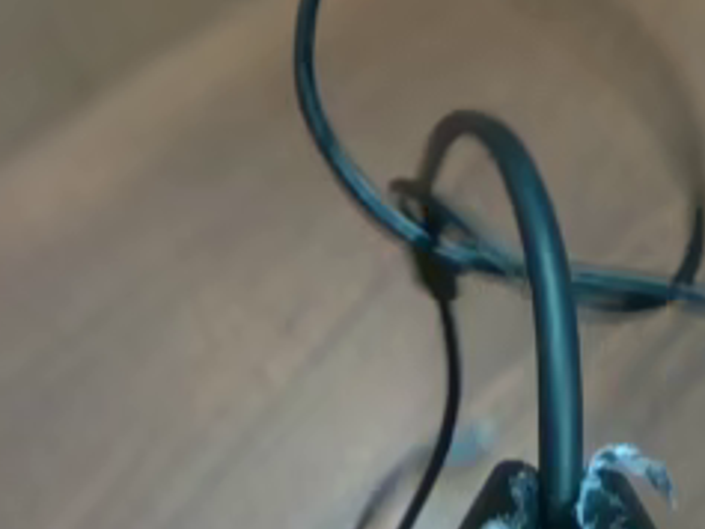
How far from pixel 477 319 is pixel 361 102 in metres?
0.201

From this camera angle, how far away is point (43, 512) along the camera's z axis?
1.797 feet

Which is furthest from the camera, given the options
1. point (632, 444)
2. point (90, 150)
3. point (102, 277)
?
point (90, 150)

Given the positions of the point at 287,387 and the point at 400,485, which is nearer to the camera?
the point at 400,485

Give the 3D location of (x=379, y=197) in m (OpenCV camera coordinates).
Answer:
(0.020, -0.043, 0.633)

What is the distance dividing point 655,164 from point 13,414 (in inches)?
15.77

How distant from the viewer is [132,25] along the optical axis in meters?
0.729

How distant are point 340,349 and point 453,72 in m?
0.233

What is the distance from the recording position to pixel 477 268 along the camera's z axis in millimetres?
583

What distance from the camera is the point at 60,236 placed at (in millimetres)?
658

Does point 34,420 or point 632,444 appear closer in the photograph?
point 632,444

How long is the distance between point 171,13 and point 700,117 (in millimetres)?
394

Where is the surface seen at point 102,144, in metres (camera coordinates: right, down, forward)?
(-0.163, -0.084, 0.703)

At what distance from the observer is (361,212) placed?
0.627m

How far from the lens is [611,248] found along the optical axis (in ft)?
1.888

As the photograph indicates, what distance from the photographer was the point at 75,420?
0.577 metres

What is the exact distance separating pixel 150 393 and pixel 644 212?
305 millimetres

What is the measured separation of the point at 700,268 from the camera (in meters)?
0.554

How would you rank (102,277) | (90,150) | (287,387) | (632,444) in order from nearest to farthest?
(632,444)
(287,387)
(102,277)
(90,150)

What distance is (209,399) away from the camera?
56.8 cm

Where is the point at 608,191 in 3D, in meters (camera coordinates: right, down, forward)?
(0.163, -0.046, 0.601)

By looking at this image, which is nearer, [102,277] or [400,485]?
[400,485]

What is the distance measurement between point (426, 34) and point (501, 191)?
168 mm
